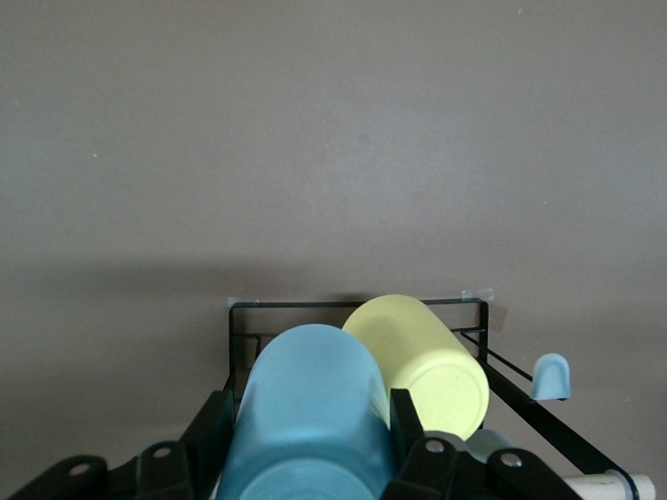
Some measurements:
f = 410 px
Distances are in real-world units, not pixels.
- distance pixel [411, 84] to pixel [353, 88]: 5.1 cm
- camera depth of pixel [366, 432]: 12.9 cm
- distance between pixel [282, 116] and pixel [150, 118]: 10.7 cm
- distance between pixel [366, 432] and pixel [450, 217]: 27.2 cm
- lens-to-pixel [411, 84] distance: 35.0 cm
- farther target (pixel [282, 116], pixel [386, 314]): Pixel [282, 116]
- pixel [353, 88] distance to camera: 34.5 cm
